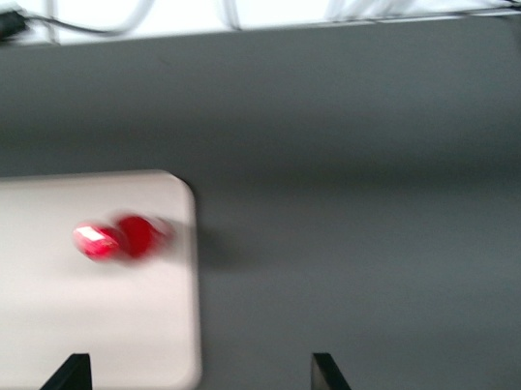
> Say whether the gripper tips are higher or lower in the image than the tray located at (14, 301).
lower
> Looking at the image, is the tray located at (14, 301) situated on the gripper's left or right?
left
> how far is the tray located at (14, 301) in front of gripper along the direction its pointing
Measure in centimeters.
30.9
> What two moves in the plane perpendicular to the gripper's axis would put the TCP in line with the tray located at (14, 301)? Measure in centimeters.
25.5 to the left / 7.5 down
